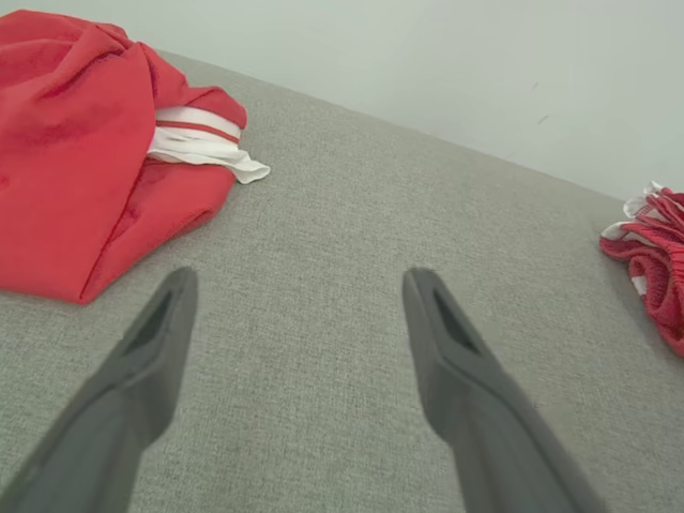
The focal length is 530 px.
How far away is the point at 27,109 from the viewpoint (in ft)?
0.682

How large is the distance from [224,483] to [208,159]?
0.533 feet

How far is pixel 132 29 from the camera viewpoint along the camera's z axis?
56.0 cm

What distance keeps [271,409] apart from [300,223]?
112 millimetres

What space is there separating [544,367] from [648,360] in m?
0.076

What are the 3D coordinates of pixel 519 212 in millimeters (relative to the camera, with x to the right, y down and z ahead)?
(125, -32, 384)

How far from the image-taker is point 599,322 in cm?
31.1

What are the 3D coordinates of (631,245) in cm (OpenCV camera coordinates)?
(18.7, -0.8, 35.8)

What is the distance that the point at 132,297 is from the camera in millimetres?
218

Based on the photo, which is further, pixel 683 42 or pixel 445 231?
pixel 683 42

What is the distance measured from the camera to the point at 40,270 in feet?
0.648

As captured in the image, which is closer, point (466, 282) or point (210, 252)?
point (210, 252)

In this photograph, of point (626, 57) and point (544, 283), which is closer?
point (544, 283)

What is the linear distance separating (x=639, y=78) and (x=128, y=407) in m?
0.682

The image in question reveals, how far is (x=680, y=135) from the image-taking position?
0.649 metres

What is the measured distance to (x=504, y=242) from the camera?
0.340 metres

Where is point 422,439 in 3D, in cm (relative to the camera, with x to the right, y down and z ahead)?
(3.2, 7.4, 22.0)

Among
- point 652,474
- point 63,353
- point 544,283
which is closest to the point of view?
point 63,353

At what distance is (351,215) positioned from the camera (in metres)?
0.305

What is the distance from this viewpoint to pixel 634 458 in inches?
9.88

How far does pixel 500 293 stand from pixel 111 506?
260 mm

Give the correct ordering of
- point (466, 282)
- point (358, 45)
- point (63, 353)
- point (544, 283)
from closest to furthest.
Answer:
point (63, 353)
point (466, 282)
point (544, 283)
point (358, 45)
